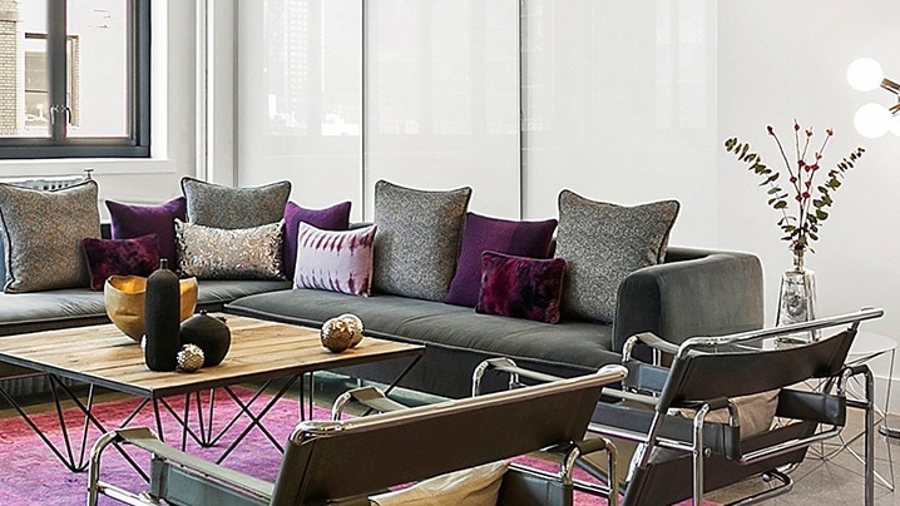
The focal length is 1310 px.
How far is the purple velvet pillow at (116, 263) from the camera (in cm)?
625.4
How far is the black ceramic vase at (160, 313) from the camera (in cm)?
382.2
